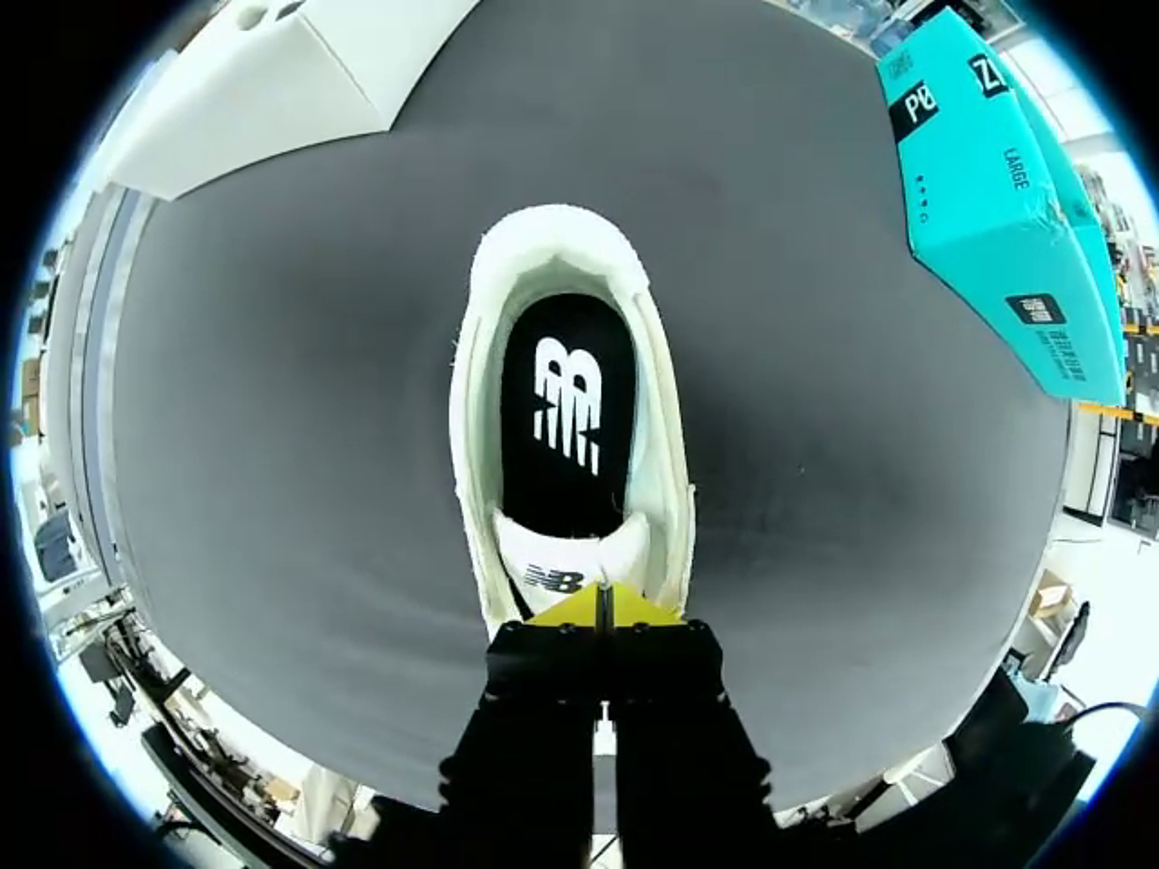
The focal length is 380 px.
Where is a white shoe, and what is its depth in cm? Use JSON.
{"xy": [573, 489], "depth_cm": 16.7}
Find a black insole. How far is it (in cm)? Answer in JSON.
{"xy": [569, 361], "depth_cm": 15.9}
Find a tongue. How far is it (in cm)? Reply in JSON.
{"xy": [549, 569], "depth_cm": 11.7}
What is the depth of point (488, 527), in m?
0.12
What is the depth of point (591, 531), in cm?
16.8
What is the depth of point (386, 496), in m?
0.20
